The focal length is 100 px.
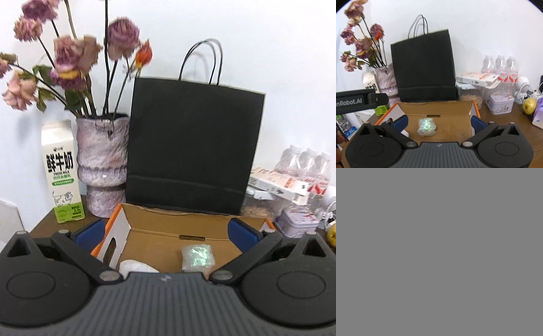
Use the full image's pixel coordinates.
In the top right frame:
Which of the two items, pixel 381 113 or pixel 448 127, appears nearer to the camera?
pixel 448 127

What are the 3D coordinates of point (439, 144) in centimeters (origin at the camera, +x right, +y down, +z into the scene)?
(0.0, 3.3, 5.6)

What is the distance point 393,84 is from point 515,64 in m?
0.578

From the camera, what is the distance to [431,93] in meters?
0.376

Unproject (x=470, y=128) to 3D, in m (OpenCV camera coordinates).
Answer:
(0.106, 0.120, 0.304)

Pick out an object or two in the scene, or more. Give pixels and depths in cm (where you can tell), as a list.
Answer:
- white bag (405, 133)
- open cardboard box (438, 107): 36.9 cm
- crumpled iridescent plastic packet (426, 127)
- apple (529, 106)
- jar (472, 95): 36.2 cm
- purple bag (539, 113)

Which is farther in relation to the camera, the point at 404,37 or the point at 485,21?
the point at 404,37

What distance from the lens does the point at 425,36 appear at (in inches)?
11.42

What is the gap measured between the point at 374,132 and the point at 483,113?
38.2cm

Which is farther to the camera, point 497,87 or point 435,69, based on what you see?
point 497,87

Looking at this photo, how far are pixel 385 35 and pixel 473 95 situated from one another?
0.555 metres

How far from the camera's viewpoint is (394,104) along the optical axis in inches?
14.97

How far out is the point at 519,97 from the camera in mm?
350

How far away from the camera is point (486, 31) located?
32.2 cm

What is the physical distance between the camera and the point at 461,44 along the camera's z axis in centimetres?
37.7

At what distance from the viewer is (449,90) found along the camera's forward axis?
0.354 m

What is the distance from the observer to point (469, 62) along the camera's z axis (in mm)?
407

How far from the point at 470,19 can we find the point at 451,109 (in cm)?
40.1
